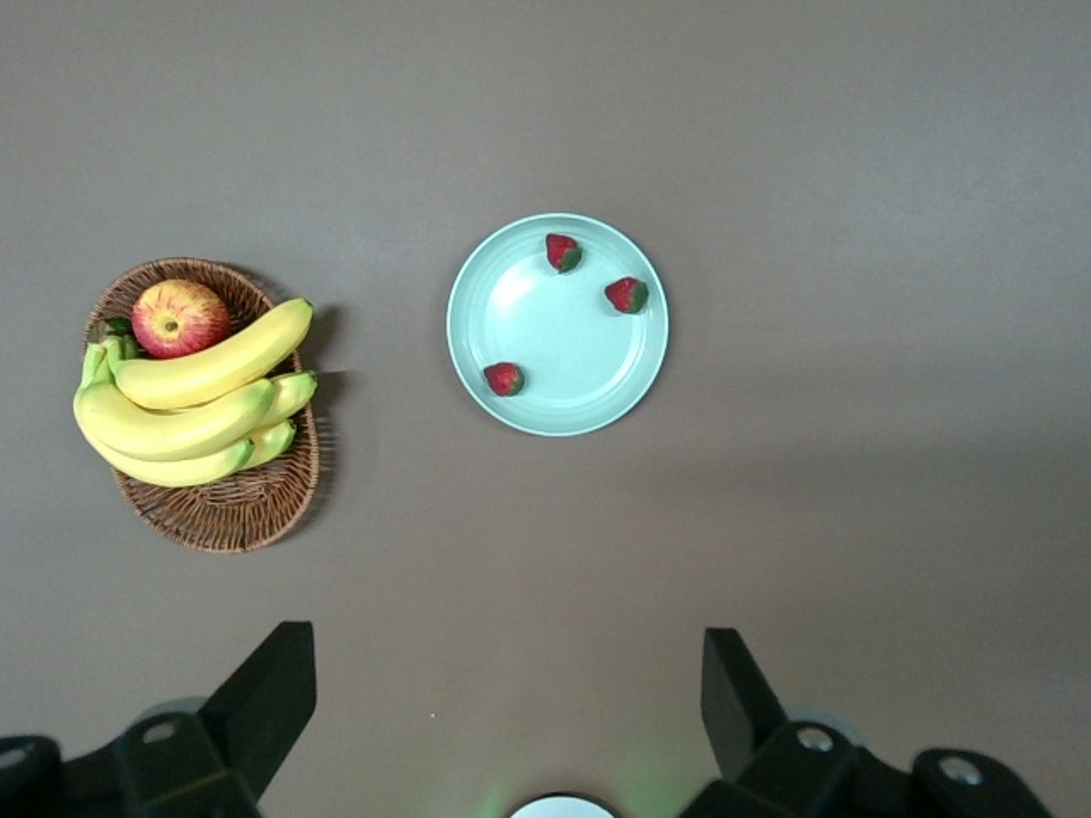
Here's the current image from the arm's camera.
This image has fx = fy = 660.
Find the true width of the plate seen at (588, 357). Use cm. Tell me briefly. Edge to edge, the plate seen at (588, 357) spans 19.8 cm.
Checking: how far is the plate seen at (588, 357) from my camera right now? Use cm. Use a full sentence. From the viewpoint of this photo, the plate seen at (588, 357) is 61.8 cm away.
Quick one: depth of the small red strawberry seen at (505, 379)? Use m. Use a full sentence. From the viewpoint of this photo, the small red strawberry seen at (505, 379) is 0.598 m away.
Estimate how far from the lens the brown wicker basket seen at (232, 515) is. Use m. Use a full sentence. Relative to the camera, the brown wicker basket seen at (232, 515) sits at a depth of 0.649 m.
